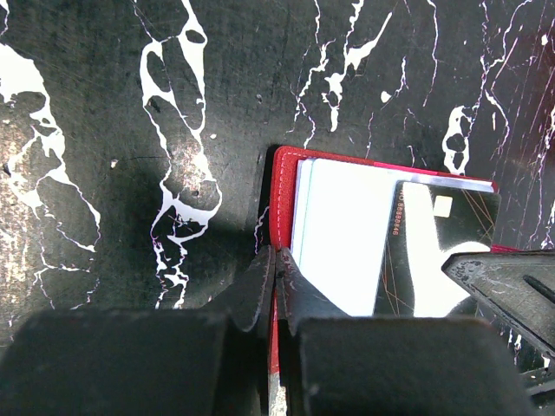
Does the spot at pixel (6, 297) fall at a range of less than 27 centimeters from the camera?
Yes.

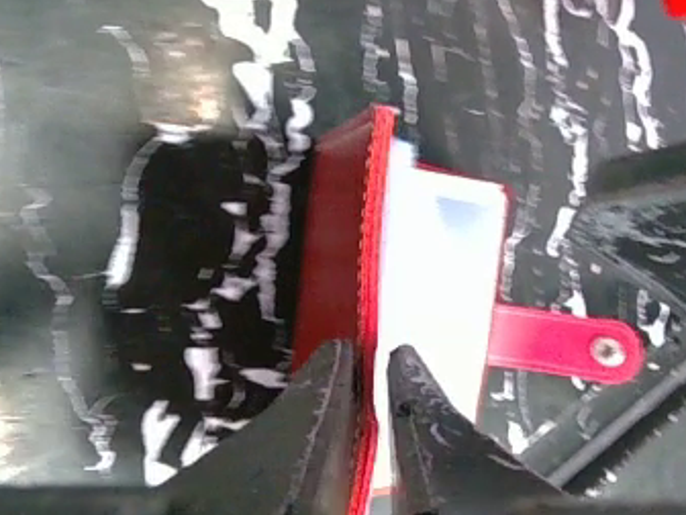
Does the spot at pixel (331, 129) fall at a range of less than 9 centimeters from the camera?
No.

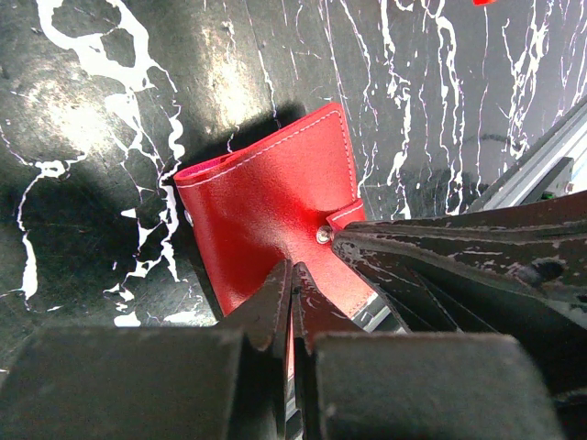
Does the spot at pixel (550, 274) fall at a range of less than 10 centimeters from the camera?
Yes.

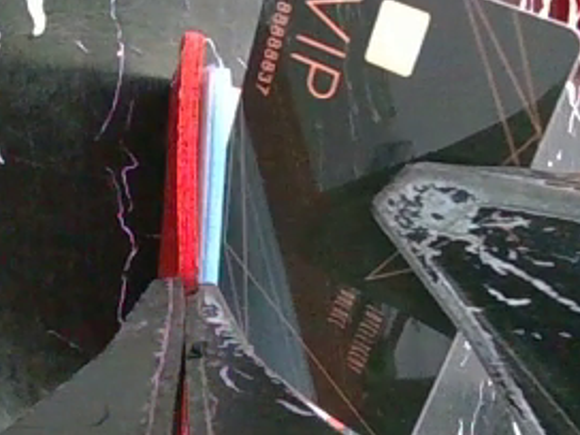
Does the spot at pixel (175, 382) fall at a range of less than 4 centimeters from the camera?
No.

